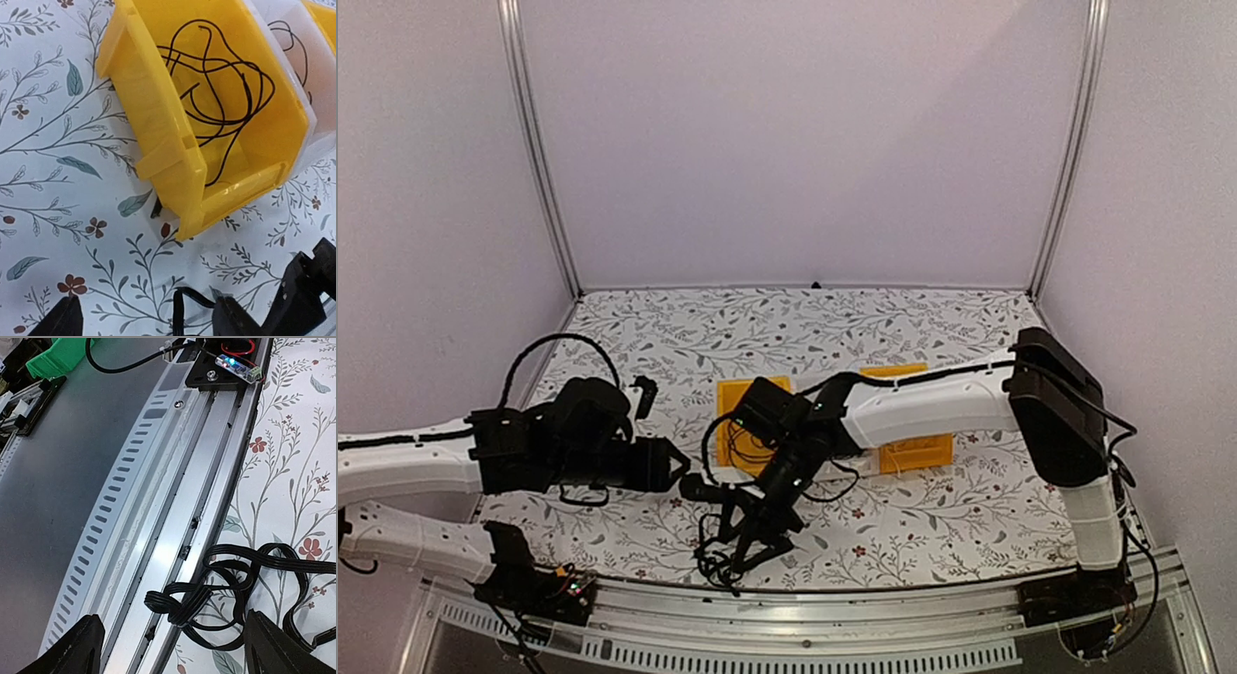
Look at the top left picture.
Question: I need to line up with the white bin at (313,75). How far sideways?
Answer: Right 18.7 cm

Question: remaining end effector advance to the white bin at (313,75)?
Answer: 22.4 cm

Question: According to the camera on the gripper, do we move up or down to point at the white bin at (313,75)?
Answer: Up

